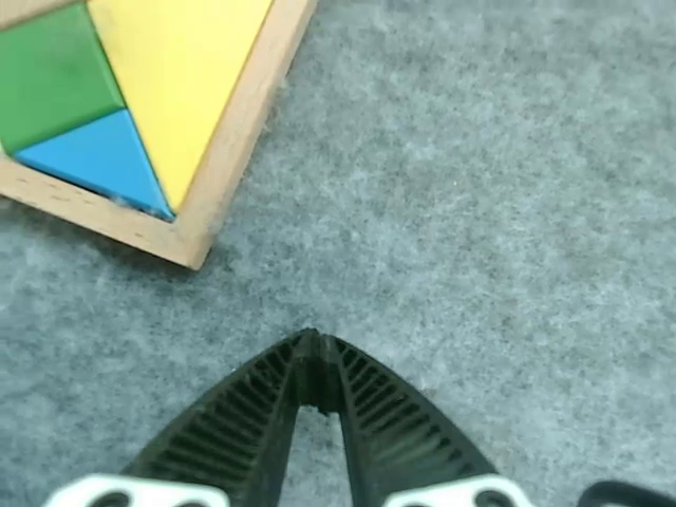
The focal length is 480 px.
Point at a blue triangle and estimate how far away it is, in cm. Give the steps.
Location: (101, 157)
Edges: (92, 190), (123, 109)
Size in the image = √((123 − 92)² + (190 − 109)²) = 87 px
True size ≈ 2.4 cm
Distance = focal length × true size / size in the image = 480 × 2.4 / 87 = 13.2 cm
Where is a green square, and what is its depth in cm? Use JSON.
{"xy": [57, 79], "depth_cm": 13.2}
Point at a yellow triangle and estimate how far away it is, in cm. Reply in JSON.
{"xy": [176, 52], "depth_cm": 13.6}
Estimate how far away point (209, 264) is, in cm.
13.6
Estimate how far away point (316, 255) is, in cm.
13.9
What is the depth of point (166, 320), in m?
0.134
